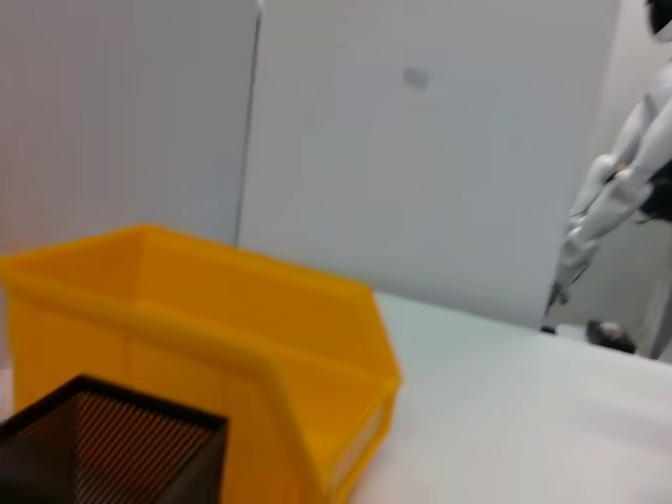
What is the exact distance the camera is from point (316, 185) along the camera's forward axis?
32.04 inches

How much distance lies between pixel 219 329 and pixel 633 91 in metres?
2.329

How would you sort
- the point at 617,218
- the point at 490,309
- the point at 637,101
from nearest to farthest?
the point at 490,309 → the point at 617,218 → the point at 637,101

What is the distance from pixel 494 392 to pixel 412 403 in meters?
0.091

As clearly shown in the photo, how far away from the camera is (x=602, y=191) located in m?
1.834

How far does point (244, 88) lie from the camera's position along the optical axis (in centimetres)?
78.2

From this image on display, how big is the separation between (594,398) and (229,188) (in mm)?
475

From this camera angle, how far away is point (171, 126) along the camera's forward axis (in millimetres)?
637

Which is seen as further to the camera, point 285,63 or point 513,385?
point 285,63

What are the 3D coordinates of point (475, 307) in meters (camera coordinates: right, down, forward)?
(0.183, 0.066, 0.806)

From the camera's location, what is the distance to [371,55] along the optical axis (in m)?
0.760

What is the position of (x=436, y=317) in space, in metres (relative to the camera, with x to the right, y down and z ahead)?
(0.124, 0.072, 0.740)

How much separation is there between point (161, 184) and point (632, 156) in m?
1.719

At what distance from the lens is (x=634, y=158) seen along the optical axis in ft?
6.371

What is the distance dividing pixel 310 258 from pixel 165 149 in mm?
270

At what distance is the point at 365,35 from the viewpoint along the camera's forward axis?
0.756 m

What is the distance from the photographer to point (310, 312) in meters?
0.439

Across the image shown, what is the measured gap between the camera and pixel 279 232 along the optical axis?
0.841m

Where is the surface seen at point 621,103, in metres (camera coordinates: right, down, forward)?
(1.074, -0.559, 2.379)

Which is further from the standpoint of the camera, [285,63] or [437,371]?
[285,63]

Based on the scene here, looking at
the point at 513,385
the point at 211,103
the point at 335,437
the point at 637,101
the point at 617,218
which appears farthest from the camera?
the point at 637,101

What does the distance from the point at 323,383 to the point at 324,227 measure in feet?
1.321

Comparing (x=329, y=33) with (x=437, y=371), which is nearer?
(x=437, y=371)
